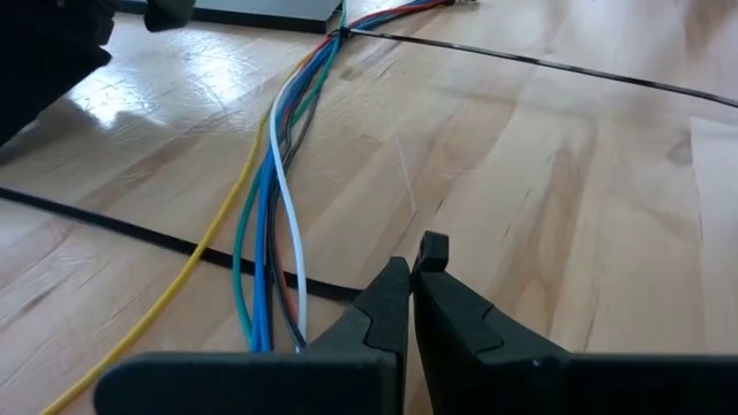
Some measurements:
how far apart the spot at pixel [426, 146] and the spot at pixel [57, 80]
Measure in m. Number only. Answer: 0.167
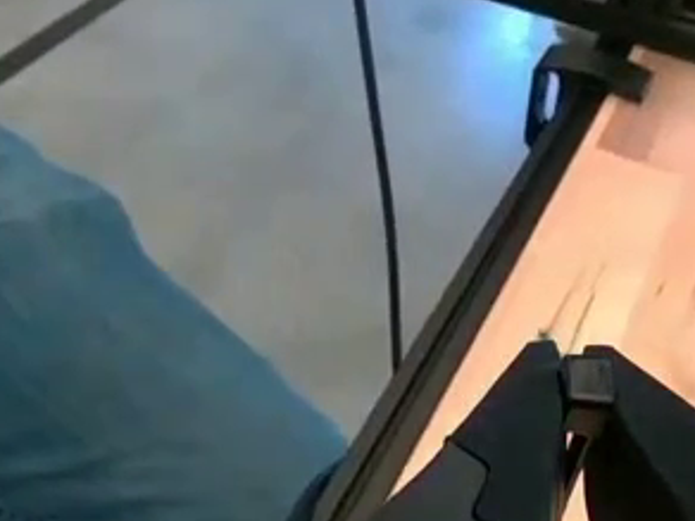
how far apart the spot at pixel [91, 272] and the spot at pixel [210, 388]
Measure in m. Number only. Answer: 0.105
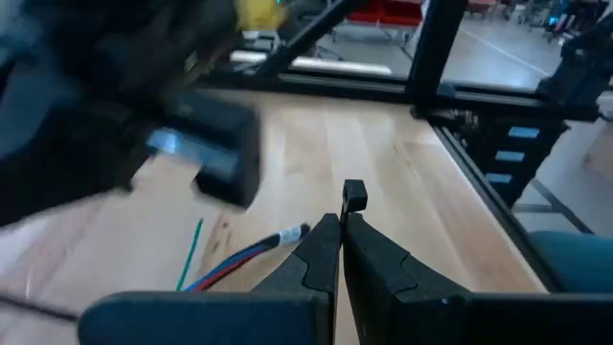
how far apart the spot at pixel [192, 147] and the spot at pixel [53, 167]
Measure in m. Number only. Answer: 0.054
